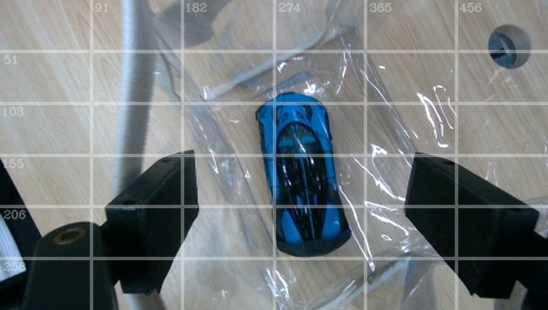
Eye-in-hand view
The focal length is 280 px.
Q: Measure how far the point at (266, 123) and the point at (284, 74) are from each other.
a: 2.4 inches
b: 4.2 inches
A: a: 2.4 inches
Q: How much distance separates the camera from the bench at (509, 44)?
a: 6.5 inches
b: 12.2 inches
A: b: 12.2 inches
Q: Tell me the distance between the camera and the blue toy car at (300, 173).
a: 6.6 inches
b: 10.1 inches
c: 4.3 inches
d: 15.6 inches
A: b: 10.1 inches
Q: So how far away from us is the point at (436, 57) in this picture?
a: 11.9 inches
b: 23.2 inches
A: a: 11.9 inches
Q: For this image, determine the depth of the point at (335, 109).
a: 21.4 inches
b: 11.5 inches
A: b: 11.5 inches
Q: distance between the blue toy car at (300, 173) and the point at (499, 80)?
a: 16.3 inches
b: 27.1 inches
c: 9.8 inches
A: c: 9.8 inches
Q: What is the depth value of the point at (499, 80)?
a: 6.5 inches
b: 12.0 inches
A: b: 12.0 inches
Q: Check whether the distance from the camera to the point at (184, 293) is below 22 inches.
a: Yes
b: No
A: a: Yes
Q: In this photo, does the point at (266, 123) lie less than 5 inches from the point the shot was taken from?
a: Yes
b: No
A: b: No
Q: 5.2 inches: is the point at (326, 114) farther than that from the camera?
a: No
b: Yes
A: b: Yes
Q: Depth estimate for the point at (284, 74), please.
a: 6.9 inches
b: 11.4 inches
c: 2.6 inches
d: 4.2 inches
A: b: 11.4 inches
